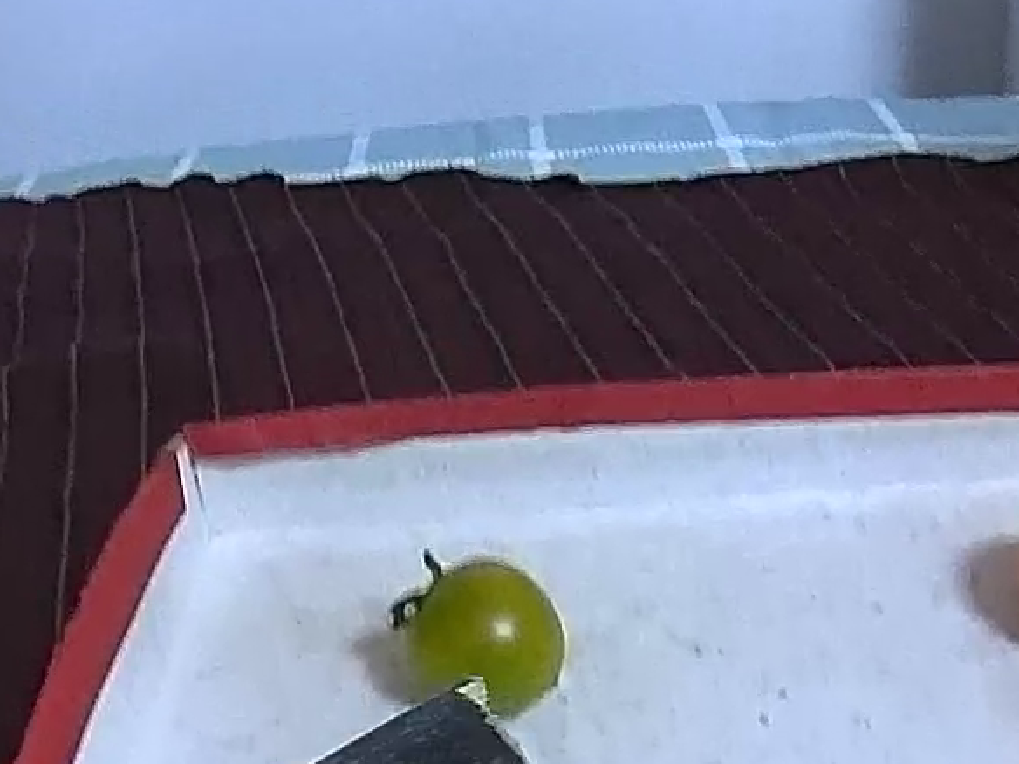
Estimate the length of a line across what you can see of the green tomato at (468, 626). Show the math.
Real size ≈ 3.9 cm
Edge pixels: (396, 603), (566, 657)
Apparent size = √((566 − 396)² + (657 − 603)²) = 178 px
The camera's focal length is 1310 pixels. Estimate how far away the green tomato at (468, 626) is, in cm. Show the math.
Depth = focal length × real size / apparent size = 1310 × 3.9 / 178 = 28.7 cm
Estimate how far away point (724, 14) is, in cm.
82.7
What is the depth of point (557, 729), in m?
0.288
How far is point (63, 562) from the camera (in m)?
0.363
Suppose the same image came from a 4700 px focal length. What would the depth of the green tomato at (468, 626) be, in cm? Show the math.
Depth = focal length × real size / apparent size = 4700 × 3.9 / 178 = 103.0 cm
